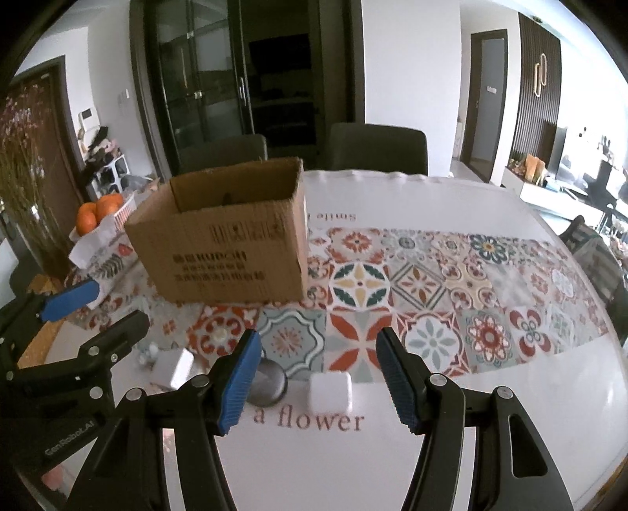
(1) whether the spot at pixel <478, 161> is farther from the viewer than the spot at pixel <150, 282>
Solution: yes
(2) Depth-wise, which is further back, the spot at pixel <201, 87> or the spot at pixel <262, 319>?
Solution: the spot at pixel <201, 87>
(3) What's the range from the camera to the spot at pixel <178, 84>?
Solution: 1.115 metres
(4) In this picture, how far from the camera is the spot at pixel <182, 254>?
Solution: 0.264 metres
